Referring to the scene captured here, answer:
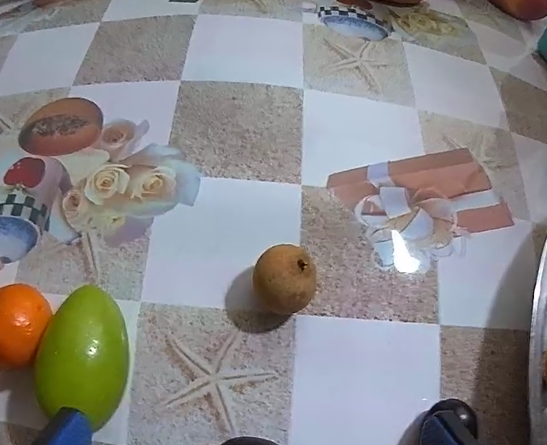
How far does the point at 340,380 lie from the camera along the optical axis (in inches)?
5.97

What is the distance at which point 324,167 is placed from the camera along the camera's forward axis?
0.191 m

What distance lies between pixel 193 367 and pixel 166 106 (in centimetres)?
13.2

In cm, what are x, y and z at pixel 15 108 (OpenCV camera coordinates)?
(-15.2, -7.6, 19.7)

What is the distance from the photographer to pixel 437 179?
19.5 centimetres

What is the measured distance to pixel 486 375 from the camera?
15.6 cm

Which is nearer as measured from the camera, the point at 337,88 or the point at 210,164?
the point at 210,164

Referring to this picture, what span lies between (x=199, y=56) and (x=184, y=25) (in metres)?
0.035

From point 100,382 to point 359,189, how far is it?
140 millimetres

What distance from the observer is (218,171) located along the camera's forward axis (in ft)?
0.610

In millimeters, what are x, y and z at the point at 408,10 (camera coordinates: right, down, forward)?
(101, -163, 259)

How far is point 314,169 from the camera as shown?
19.0 cm

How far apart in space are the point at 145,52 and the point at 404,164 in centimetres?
16.0

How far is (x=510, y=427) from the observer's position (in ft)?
0.480

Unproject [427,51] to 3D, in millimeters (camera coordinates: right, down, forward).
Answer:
(102, -118, 237)

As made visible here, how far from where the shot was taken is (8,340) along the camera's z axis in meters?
0.119

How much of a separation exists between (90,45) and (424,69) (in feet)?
0.684

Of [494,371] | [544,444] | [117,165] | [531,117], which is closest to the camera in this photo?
[544,444]

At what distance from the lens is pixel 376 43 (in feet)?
0.766

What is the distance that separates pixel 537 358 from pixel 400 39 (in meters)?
0.207

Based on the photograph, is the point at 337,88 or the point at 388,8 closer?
the point at 337,88

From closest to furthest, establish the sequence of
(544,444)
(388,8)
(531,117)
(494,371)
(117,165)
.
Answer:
(544,444), (494,371), (117,165), (531,117), (388,8)
